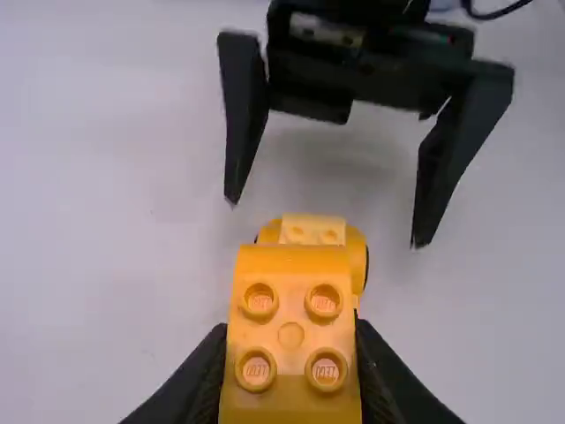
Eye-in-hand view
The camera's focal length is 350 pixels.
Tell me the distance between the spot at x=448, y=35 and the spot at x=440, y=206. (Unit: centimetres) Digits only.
8.1

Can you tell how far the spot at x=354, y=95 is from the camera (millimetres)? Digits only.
197

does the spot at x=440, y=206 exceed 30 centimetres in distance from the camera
No.

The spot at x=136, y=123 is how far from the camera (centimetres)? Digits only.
27.3

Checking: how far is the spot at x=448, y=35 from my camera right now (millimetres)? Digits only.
161

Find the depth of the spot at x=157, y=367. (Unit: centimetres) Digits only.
17.0

